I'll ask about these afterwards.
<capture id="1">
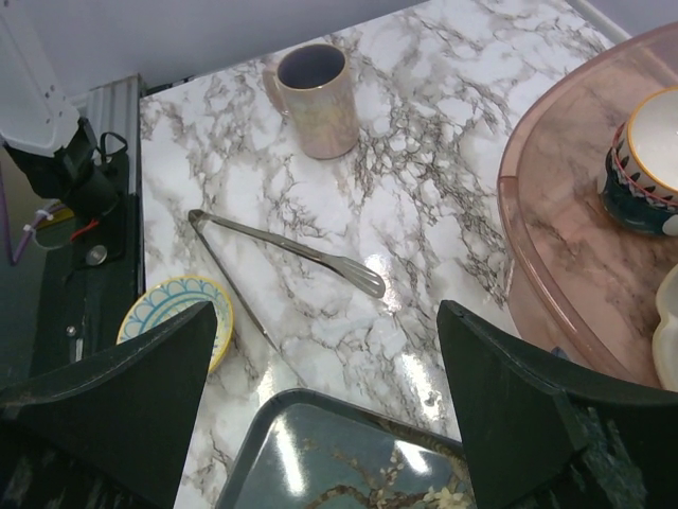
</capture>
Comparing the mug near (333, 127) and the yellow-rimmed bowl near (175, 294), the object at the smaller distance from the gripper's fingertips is the yellow-rimmed bowl.
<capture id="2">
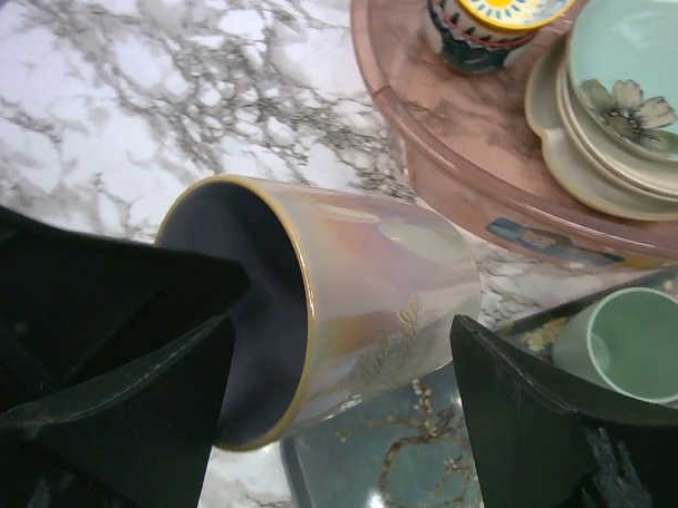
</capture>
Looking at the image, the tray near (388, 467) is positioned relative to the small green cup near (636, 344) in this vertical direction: down.
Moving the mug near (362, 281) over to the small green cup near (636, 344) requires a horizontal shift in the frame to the right.
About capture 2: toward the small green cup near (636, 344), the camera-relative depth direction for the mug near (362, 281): farther
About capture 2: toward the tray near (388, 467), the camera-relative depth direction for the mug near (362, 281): farther
